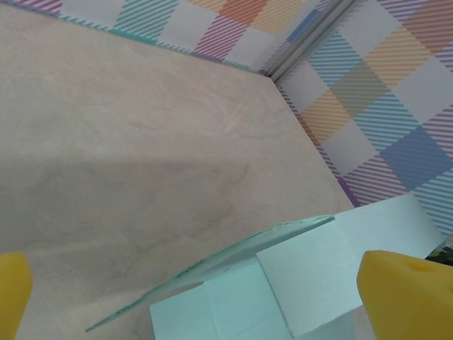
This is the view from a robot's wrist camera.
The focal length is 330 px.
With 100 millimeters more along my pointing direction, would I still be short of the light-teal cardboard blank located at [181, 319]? No
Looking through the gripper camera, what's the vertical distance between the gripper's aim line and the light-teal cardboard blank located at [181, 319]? 105 millimeters down
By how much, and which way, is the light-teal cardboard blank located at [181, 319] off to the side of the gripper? 6 millimeters left
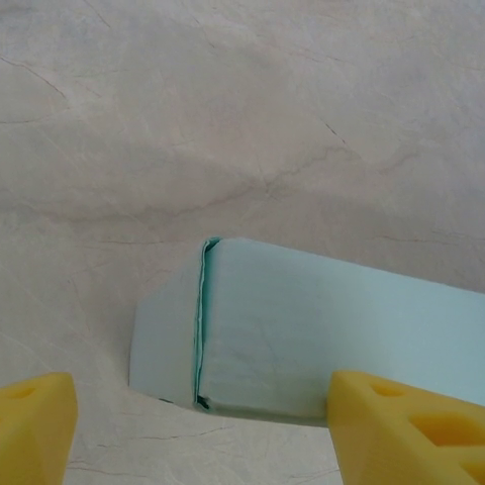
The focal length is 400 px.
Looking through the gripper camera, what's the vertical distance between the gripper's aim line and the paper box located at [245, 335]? 14 millimeters up
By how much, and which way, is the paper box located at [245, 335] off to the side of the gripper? 10 millimeters right
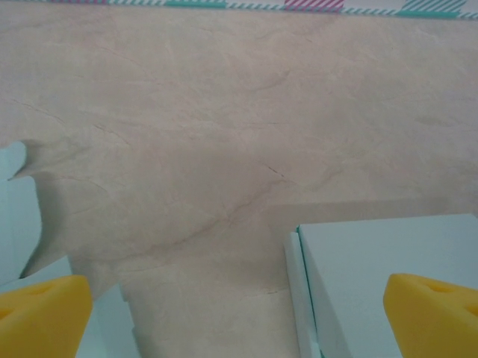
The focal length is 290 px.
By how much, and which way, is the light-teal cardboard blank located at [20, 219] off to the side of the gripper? 189 millimeters left
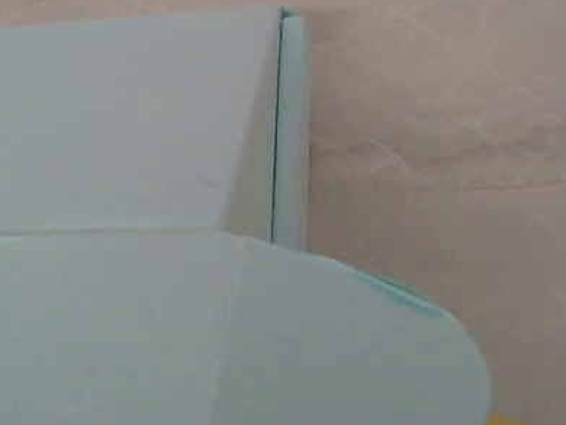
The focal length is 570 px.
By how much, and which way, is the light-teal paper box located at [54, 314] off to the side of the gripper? 22 millimeters left
